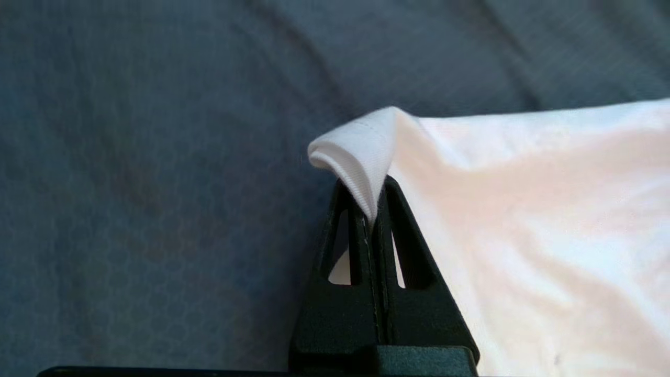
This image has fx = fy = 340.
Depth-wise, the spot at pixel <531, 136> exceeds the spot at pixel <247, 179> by three centimetres.
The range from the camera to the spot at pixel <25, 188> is twelve centimetres.
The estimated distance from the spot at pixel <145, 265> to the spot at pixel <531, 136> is nineteen centimetres.
